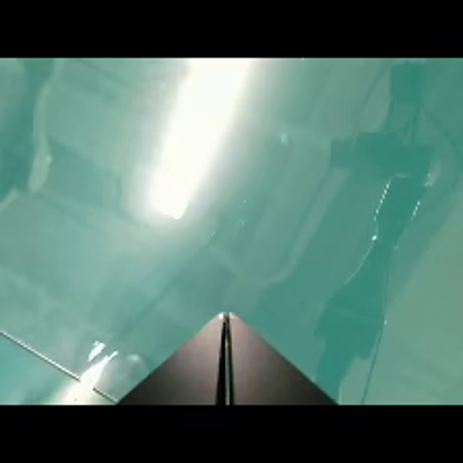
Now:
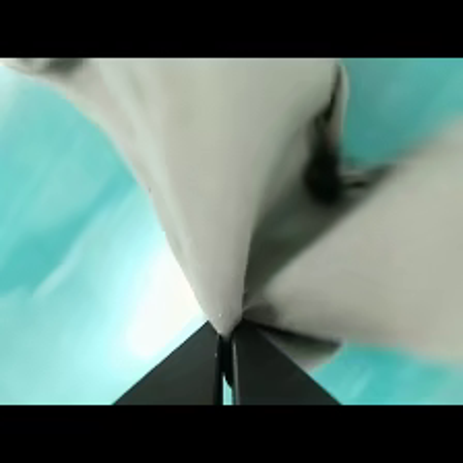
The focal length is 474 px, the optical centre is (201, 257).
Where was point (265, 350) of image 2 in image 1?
on the gripper
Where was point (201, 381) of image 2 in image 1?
on the gripper
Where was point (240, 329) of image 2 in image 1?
on the gripper
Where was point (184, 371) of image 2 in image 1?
on the gripper
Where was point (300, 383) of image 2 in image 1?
on the gripper
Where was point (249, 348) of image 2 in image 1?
on the gripper
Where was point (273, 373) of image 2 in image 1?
on the gripper
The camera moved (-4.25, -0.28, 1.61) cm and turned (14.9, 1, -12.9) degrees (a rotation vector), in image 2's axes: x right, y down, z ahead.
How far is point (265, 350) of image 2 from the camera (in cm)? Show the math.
In image 1: it moves with the camera, so can't triangulate
Depth ≈ 13.5 cm
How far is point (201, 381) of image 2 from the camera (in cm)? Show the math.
In image 1: it moves with the camera, so can't triangulate
Depth ≈ 11.5 cm
